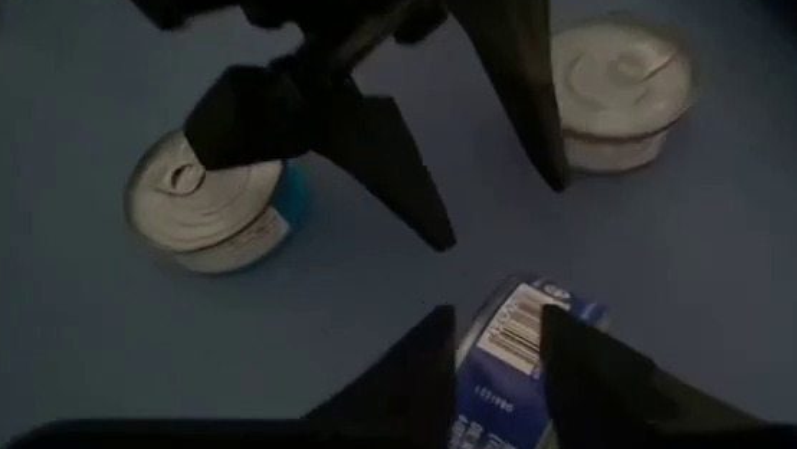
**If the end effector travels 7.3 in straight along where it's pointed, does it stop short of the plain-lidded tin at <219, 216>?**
nope

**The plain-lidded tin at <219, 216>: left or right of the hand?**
left

